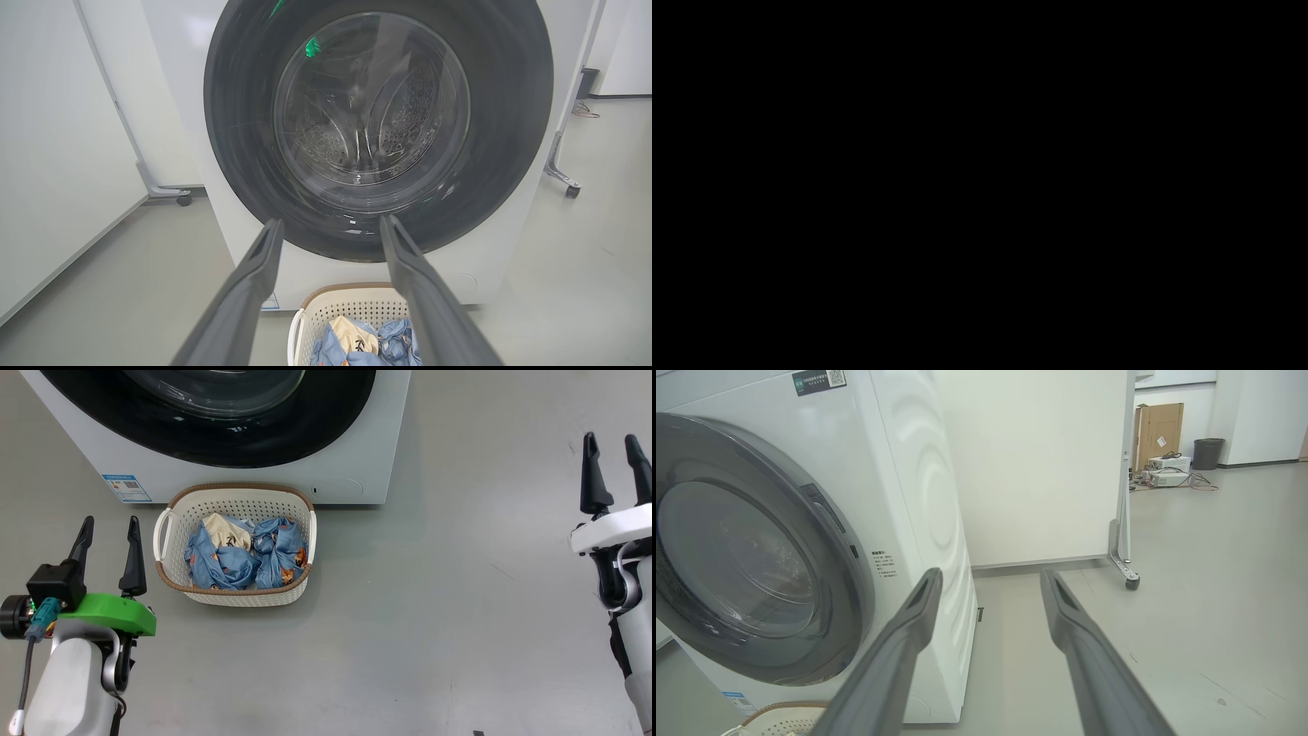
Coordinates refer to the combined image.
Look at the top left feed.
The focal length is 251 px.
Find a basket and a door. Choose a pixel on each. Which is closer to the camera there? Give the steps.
Basket: at (351, 300), depth ~ 48.7 cm
Door: at (510, 102), depth ~ 31.4 cm
Comparison: 31.4 < 48.7
Closer to the camera: door
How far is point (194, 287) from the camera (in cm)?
64.5
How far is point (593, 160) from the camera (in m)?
1.146
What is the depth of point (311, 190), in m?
0.414
